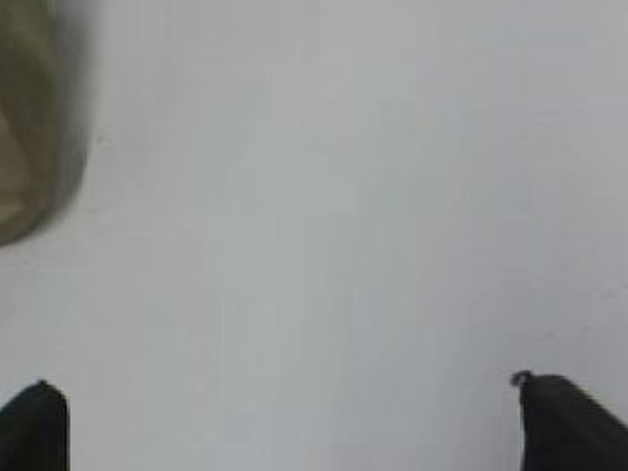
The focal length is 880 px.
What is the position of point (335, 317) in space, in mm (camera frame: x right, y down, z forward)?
(9, 36, 387)

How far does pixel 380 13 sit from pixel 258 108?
0.083m

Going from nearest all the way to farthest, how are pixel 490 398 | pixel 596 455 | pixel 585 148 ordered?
pixel 596 455
pixel 490 398
pixel 585 148

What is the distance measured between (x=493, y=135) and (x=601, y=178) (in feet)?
0.173

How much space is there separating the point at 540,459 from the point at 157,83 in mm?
376

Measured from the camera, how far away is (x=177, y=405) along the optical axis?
14.79 inches

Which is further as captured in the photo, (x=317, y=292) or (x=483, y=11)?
(x=483, y=11)

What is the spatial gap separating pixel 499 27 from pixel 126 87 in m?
0.191

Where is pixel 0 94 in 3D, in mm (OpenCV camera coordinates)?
(-131, -59, 373)

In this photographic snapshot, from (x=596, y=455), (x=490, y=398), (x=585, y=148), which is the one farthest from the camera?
(x=585, y=148)

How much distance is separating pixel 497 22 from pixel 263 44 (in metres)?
0.119

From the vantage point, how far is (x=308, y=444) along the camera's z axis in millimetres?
363

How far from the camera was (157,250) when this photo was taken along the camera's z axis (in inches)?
16.15

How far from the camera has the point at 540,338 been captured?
373 millimetres

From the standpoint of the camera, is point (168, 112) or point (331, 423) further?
point (168, 112)

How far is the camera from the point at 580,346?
37.0 centimetres

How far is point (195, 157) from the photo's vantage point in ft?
1.414

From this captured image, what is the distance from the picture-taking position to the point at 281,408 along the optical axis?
14.58 inches

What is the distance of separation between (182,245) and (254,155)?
57 millimetres

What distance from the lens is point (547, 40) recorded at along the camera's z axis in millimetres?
442

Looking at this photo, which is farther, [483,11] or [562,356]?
[483,11]

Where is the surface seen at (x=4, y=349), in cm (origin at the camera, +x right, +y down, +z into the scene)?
(-13.9, 5.2, 39.6)

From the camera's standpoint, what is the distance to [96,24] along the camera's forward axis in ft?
1.557
